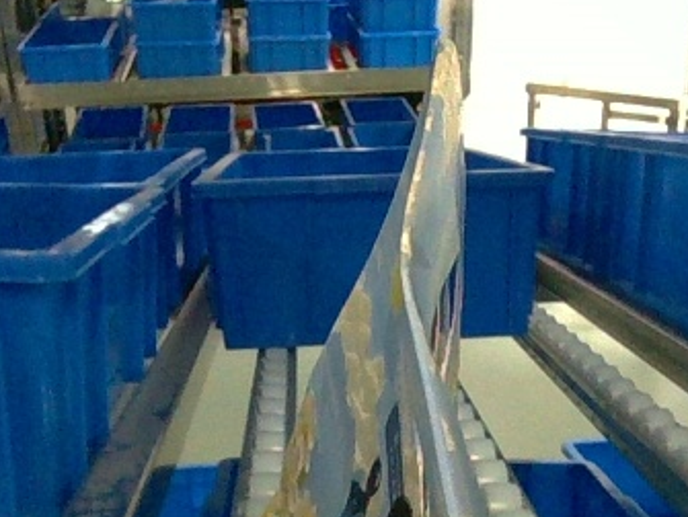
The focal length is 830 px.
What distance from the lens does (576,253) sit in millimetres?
923

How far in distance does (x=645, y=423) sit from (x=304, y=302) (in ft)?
1.085

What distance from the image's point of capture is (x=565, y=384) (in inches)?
30.53

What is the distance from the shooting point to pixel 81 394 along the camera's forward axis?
46.7 cm

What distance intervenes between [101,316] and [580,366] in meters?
0.439

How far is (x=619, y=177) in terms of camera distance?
816 mm

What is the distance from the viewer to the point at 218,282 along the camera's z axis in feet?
2.520

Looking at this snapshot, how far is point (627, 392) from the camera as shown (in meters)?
0.677

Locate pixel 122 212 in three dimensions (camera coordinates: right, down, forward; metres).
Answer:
(-0.150, -0.031, 0.563)

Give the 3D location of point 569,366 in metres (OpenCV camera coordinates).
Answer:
(0.210, 0.100, 0.748)

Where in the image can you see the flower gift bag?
[360,419]

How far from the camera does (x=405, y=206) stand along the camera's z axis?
0.127 metres

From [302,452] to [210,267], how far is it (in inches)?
24.04

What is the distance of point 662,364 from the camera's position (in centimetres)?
69.1
